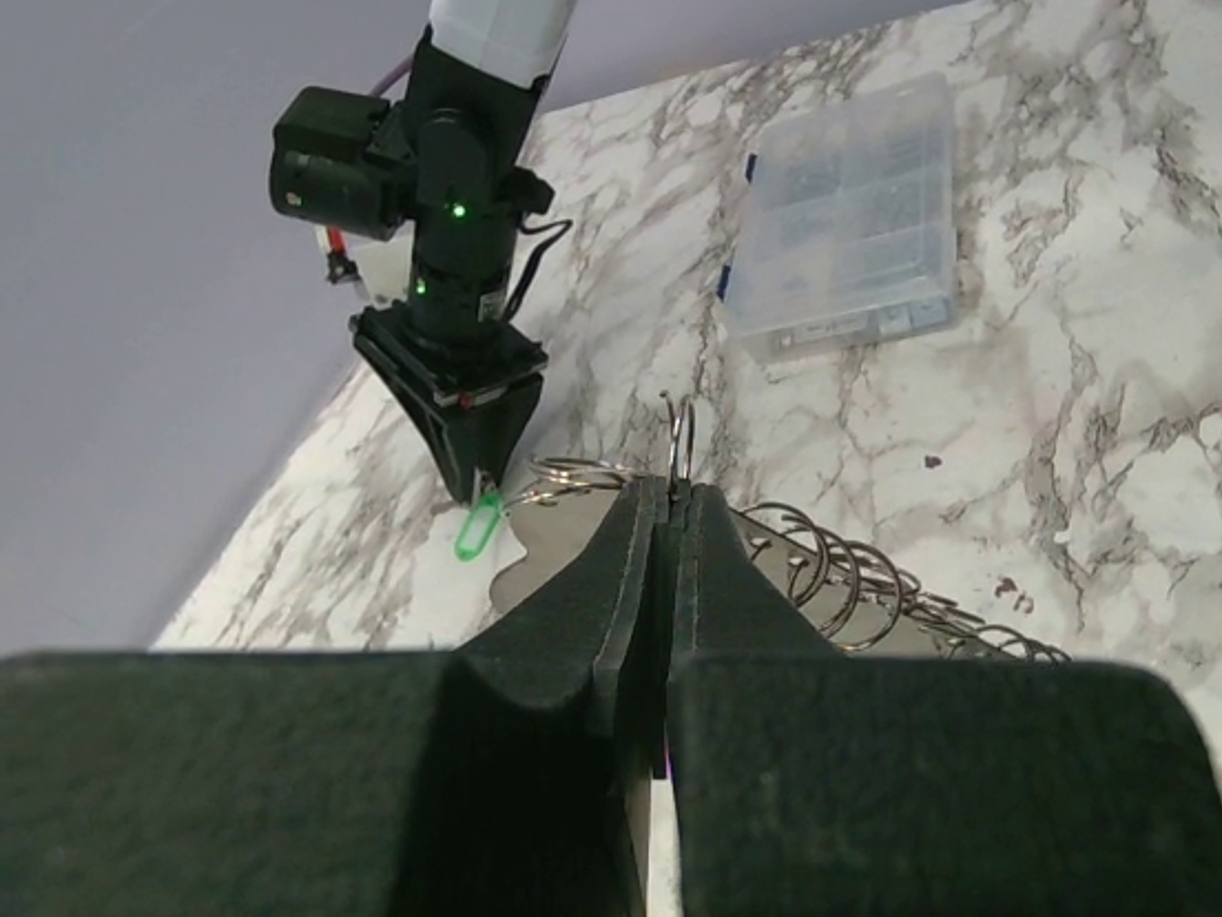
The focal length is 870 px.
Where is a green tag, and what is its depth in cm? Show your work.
Location: (483, 517)
Edge pixels: (463, 559), (496, 493)
Apparent size = √((496 − 463)² + (559 − 493)²) = 74 px
Physical size ≈ 4.7 cm
Depth = focal length × physical size ÷ apparent size = 870 × 4.7 ÷ 74 = 55.3 cm
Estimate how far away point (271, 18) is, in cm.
74.3
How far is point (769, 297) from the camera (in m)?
0.516
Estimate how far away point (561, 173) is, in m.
0.845
